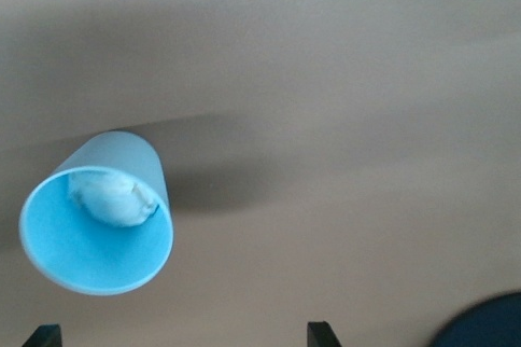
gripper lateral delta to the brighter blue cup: left by 6.7cm
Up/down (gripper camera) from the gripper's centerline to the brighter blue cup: up
